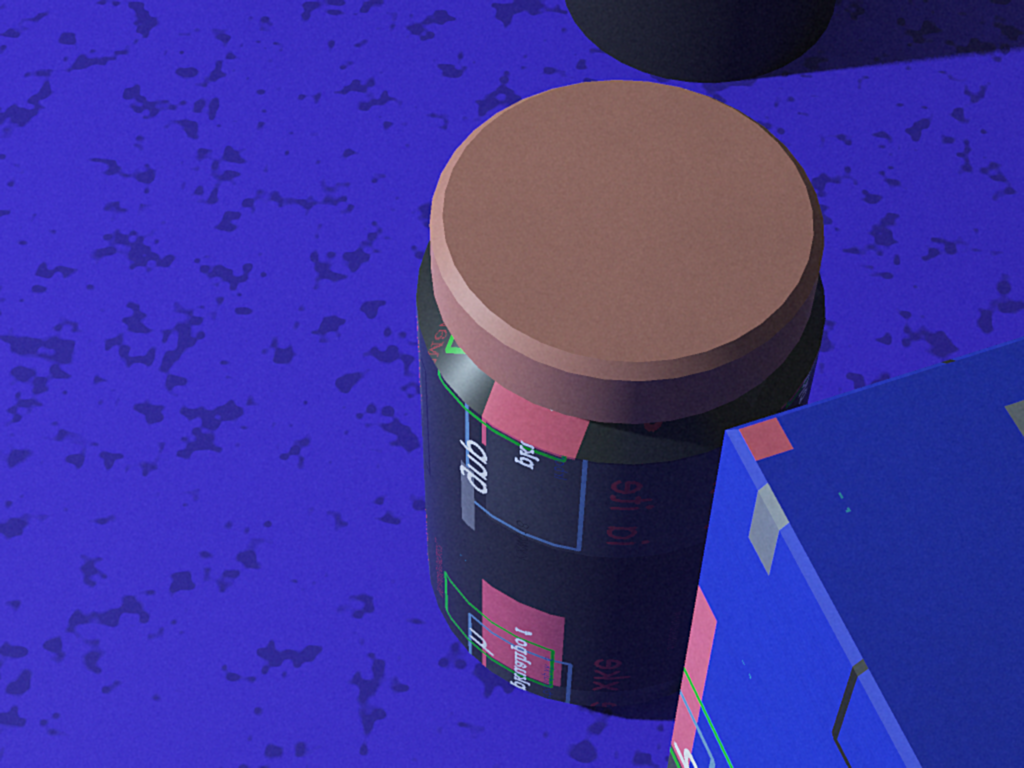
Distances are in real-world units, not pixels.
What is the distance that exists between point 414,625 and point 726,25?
6.46 inches

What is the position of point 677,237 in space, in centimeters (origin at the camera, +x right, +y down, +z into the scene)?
(2.5, -2.3, 30.4)

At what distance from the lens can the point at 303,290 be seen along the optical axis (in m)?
0.434

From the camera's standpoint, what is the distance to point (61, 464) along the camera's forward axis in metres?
0.407

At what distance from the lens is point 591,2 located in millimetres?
471

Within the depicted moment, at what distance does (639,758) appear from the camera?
370 millimetres

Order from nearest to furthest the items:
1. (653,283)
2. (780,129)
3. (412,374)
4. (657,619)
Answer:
(653,283)
(657,619)
(412,374)
(780,129)

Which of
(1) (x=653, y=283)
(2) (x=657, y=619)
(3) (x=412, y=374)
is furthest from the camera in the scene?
(3) (x=412, y=374)

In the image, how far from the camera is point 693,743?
0.211 metres

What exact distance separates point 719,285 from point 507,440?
0.041m

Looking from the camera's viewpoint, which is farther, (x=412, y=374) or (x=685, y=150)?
(x=412, y=374)

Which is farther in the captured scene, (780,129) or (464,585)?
(780,129)

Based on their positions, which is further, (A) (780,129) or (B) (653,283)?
(A) (780,129)

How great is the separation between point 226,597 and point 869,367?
0.145 metres

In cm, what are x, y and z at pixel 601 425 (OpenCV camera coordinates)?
(1.4, 0.6, 30.2)

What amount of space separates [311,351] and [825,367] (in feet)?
0.362

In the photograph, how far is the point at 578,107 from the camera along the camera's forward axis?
319mm

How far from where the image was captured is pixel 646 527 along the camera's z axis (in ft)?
1.045

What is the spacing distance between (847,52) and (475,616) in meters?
0.192

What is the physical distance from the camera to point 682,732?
8.43 inches

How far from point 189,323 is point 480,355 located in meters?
0.143

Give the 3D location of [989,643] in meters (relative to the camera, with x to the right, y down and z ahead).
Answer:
(0.038, 0.021, 0.157)

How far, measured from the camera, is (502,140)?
315mm
